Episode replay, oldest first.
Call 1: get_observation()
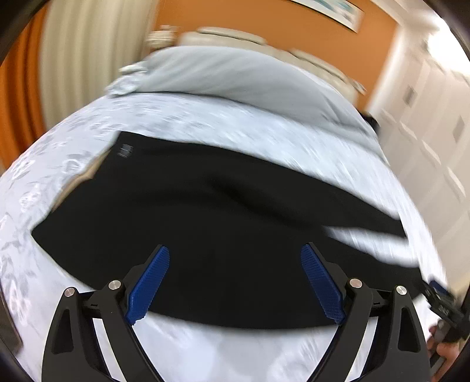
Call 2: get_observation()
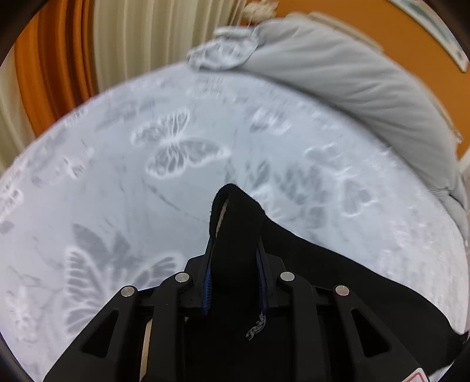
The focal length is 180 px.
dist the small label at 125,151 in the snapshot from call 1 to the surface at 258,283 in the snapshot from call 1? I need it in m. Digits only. 0.351
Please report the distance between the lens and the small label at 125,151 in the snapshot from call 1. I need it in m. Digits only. 0.323
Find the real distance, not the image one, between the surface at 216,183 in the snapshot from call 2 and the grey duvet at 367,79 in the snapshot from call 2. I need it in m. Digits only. 0.514
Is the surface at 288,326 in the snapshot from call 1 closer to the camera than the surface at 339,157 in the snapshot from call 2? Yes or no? Yes.
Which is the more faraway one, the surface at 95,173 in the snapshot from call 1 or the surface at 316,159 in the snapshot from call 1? surface at 316,159 in the snapshot from call 1
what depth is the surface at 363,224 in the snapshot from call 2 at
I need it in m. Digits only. 0.202
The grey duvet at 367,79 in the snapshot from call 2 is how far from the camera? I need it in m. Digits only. 0.323
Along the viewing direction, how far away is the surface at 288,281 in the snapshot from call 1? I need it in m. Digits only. 0.222
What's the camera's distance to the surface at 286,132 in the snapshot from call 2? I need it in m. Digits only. 0.277
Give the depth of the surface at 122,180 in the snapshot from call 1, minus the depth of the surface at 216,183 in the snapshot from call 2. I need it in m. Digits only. 0.079
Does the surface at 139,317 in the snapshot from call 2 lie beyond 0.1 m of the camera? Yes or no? No.
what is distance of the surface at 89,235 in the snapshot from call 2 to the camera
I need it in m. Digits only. 0.123
